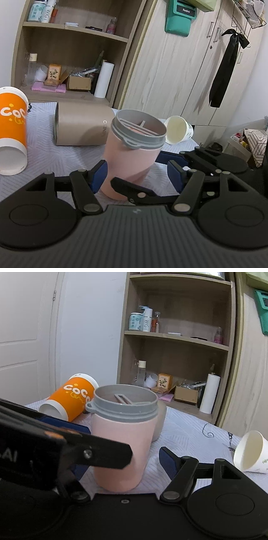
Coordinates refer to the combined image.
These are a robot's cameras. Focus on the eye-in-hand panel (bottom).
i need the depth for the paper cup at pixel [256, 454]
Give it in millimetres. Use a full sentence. Measured from the camera, the paper cup at pixel [256, 454] is 182 millimetres away.
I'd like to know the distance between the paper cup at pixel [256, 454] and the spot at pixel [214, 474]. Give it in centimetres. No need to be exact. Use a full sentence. Taking depth into account, the paper cup at pixel [256, 454] and the spot at pixel [214, 474] are 19 centimetres apart.
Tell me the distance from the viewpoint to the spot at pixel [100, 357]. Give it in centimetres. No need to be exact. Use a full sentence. From the viewpoint of this photo, the spot at pixel [100, 357] is 117 centimetres away.
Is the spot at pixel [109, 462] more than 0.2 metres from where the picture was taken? No
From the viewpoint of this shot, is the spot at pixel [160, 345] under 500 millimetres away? No
